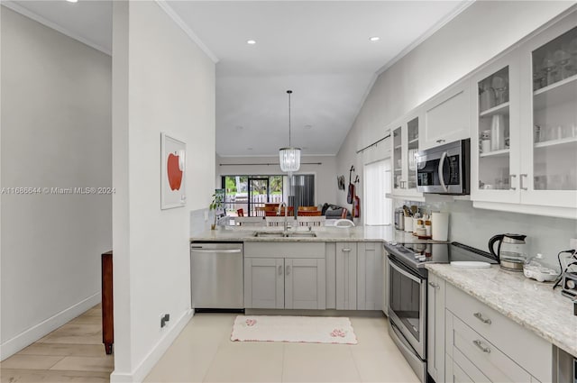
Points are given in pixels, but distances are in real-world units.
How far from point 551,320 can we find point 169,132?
2810mm

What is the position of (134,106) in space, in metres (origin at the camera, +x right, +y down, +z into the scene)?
(-1.10, -0.61, 2.22)

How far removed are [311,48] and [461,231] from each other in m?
2.54

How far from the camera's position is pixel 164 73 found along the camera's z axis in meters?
2.70

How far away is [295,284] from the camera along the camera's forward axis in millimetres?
3289

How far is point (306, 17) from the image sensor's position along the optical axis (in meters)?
2.92

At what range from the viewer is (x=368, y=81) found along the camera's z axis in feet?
17.1

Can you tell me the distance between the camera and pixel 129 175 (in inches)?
84.4

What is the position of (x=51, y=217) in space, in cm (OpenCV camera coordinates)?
(-227, 25, 298)

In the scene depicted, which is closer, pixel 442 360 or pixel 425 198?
pixel 442 360

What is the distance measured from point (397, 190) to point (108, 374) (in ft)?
9.72

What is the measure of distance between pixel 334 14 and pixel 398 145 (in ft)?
4.60

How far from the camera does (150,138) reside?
244 cm

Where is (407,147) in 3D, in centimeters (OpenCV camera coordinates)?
(113, -42, 295)

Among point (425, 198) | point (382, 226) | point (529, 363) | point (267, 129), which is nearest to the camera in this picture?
point (529, 363)

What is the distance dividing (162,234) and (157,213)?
0.22 metres

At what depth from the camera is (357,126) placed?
6.94 meters

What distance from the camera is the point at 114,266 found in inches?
84.6

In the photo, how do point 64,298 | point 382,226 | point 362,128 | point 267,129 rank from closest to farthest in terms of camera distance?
point 64,298, point 382,226, point 362,128, point 267,129

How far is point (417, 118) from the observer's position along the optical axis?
2.73 metres

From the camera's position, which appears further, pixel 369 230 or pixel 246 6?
pixel 369 230

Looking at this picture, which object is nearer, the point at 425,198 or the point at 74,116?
the point at 425,198

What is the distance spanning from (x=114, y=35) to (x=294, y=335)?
283 cm
